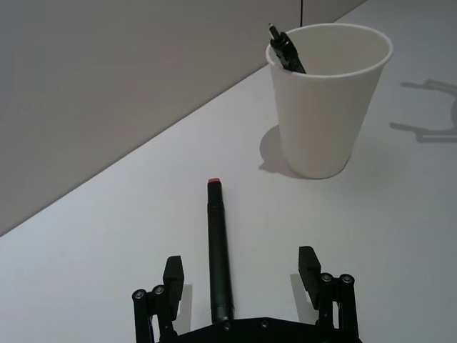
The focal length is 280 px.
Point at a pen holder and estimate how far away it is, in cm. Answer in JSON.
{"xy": [328, 101], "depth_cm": 19.4}
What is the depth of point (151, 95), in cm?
32.2
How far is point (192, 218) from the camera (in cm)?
26.5
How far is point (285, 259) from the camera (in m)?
0.225
